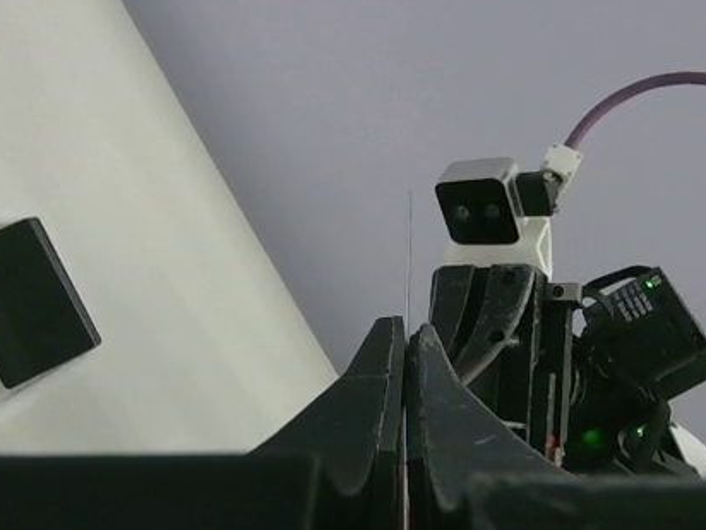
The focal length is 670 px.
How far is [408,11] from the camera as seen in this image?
0.709m

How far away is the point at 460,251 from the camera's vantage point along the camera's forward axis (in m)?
0.365

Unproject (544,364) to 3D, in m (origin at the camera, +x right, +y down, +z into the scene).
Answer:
(0.094, 0.049, 0.324)

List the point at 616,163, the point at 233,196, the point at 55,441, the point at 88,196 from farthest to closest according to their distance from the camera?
the point at 233,196, the point at 616,163, the point at 88,196, the point at 55,441

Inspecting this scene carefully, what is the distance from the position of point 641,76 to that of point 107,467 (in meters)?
0.740

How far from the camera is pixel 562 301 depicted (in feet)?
1.063

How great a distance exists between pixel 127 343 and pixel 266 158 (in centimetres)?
34.5

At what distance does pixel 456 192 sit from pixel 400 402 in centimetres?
26.1

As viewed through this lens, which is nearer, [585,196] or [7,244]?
[7,244]

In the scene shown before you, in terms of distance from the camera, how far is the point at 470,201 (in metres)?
0.347

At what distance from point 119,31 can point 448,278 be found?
1.708ft

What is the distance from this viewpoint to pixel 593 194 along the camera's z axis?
717 millimetres

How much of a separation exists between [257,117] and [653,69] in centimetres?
43.7

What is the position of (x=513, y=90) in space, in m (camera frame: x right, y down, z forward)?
(0.173, -0.188, 0.707)

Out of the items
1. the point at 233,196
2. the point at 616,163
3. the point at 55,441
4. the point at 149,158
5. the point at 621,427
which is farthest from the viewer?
the point at 233,196

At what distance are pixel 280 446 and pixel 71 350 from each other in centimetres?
36.1

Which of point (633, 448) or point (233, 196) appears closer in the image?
point (633, 448)

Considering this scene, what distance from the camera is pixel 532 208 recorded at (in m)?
0.346

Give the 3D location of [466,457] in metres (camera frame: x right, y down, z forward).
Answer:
(0.013, 0.022, 0.076)

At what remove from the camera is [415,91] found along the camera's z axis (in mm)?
732

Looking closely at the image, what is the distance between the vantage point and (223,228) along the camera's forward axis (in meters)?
0.714

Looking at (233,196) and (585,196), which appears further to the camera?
(233,196)

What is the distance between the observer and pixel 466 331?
32.6 cm
